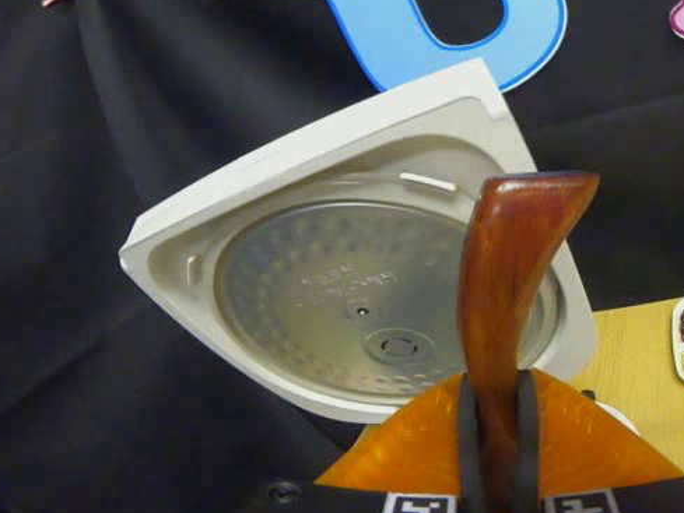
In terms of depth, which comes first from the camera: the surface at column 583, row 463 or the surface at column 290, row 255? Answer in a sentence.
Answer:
It looks like the surface at column 583, row 463 is nearer.
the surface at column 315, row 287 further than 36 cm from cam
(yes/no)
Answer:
no
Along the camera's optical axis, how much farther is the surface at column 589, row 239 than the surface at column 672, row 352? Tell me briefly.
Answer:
That's about 16.4 cm.
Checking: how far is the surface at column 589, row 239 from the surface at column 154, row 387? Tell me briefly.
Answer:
About 96.3 cm apart.
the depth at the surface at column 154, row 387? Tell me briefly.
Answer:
Around 93.7 cm.
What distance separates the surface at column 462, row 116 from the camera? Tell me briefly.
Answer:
Roughly 15.0 cm.
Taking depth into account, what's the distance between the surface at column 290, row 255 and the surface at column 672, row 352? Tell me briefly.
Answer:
43.1 cm
